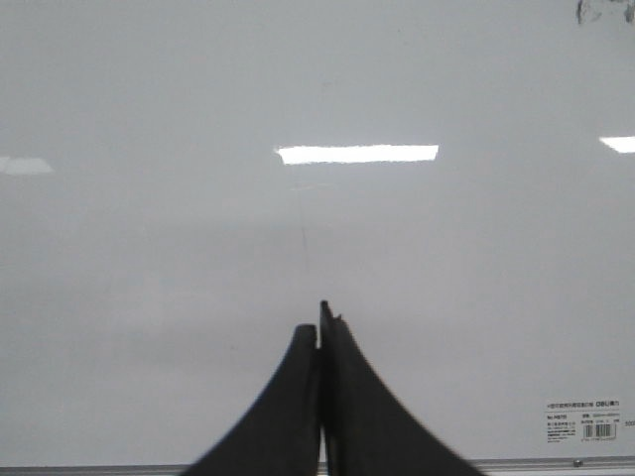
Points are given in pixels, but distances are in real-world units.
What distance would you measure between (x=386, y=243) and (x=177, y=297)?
0.14m

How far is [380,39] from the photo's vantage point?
0.30 meters

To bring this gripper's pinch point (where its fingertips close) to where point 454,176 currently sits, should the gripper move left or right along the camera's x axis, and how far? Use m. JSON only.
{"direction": "right", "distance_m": 0.085}

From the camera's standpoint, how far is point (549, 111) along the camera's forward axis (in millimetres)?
302

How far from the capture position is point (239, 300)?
1.044 ft

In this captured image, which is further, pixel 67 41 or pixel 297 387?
pixel 67 41

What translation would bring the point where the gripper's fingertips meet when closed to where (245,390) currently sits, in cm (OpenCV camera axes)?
(-4.9, 7.8, 21.2)

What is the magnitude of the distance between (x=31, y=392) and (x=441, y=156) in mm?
310

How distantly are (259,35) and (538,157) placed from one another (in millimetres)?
188

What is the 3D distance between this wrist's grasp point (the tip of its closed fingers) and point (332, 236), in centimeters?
19.7

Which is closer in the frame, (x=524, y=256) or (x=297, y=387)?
(x=297, y=387)

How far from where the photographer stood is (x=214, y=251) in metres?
0.32

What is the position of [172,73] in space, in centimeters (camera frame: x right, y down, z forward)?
(-8.9, -9.6, 30.8)

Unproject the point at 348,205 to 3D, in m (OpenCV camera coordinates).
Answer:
(0.022, -0.013, 0.310)

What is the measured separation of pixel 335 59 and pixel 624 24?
0.578 ft

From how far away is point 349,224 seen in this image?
1.020 ft

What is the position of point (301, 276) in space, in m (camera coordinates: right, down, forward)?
(-0.008, 0.032, 0.315)

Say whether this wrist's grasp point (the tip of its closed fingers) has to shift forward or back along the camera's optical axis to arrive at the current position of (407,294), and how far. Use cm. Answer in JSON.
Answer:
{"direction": "forward", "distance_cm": 19.6}

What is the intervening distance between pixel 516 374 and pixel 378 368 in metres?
0.09

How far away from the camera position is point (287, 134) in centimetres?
30.9

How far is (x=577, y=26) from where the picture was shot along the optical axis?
299 millimetres

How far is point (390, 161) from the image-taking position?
0.31 metres

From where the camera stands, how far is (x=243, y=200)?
31.2 cm

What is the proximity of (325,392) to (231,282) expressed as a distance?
235 mm

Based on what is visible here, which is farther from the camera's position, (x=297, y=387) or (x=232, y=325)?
(x=232, y=325)
